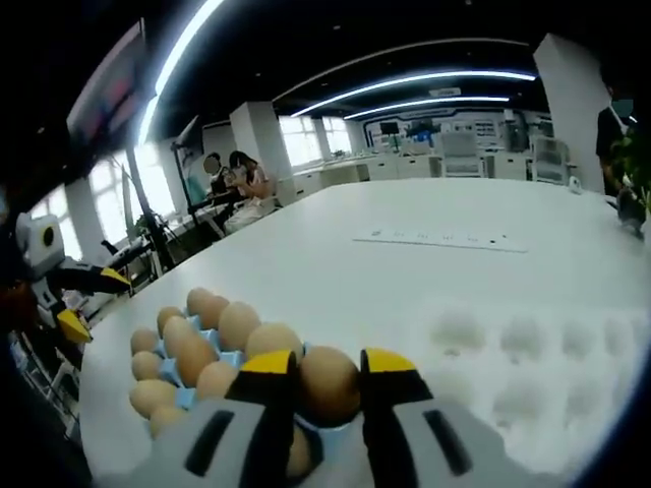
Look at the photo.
Q1. Tell me the distance from the viewpoint to the egg near [328, 383].
A1. 0.08 metres.

Q2. camera-to-spot at pixel [375, 93] minus camera-to-spot at pixel [238, 196]?
A2. 2.34 metres.

Q3. Distance between the spot at pixel [494, 280] and the egg near [328, 383] please
A3. 0.21 metres.

Q4. Give me the depth of the spot at pixel [271, 120].
A4. 3.81 metres.

Q5. If I'm looking through this camera, how far away is the spot at pixel [494, 280]?
A5. 0.18 metres.

